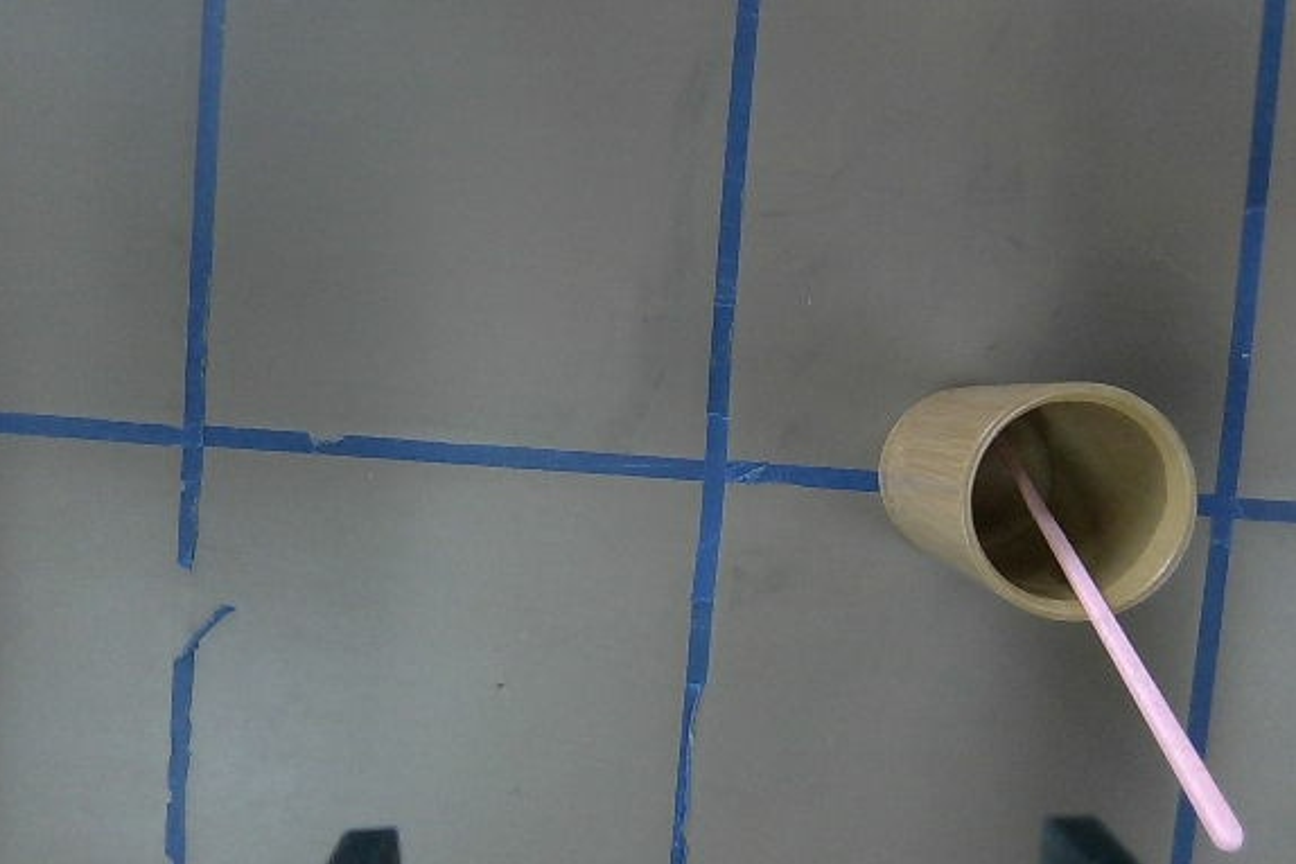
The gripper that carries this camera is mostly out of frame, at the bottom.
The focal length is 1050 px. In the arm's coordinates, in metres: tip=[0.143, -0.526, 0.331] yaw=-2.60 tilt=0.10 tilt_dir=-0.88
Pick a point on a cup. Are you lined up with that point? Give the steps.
Cup: at (1107, 456)
Spot straight below the gripper: (676, 582)
Error right in the picture ≈ 0.168 m
Error up in the picture ≈ 0.055 m
Picture right, in the arm's axes = (cos(yaw), sin(yaw)) = (cos(-2.60), sin(-2.60)) = (-0.857, -0.516)
Picture up, in the arm's axes = (-sin(yaw), cos(yaw)) = (0.516, -0.857)
Move = error right × picture right + error up × picture up = 0.168 × (-0.857, -0.516) + 0.055 × (0.516, -0.857) = (-0.116, -0.134) m
Goal = tip + move = (0.143, -0.526) + (-0.116, -0.134) = (0.027, -0.660) m
Distance to move = √((-0.116)² + (-0.134)²) = 0.177 m
Lined up (within 0.02 m)? 0.177 ≥ 0.02, so no
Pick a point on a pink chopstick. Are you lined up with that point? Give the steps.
Pink chopstick: at (1206, 799)
Spot straight below the gripper: (676, 582)
Error right in the picture ≈ 0.144 m
Error up in the picture ≈ -0.040 m
Picture right, in the arm's axes = (cos(yaw), sin(yaw)) = (cos(-2.60), sin(-2.60)) = (-0.857, -0.516)
Picture up, in the arm's axes = (-sin(yaw), cos(yaw)) = (0.516, -0.857)
Move = error right × picture right + error up × picture up = 0.144 × (-0.857, -0.516) + (-0.040) × (0.516, -0.857) = (-0.144, -0.040) m
Goal = tip + move = (0.143, -0.526) + (-0.144, -0.040) = (-0.001, -0.566) m
Distance to move = √((-0.144)² + (-0.040)²) = 0.149 m
Lined up (within 0.02 m)? 0.149 ≥ 0.02, so no
